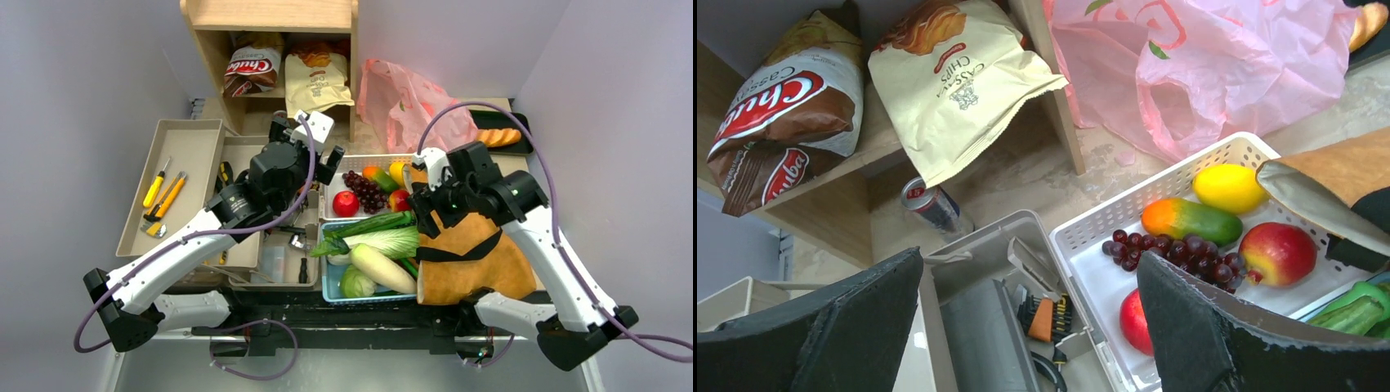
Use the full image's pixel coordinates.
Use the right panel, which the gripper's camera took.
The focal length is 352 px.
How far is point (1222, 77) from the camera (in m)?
0.428
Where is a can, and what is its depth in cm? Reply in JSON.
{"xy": [934, 204], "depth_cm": 45.9}
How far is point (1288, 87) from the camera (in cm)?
40.9
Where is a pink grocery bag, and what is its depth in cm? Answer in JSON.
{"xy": [1220, 65], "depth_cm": 42.3}
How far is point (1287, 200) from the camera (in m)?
0.347
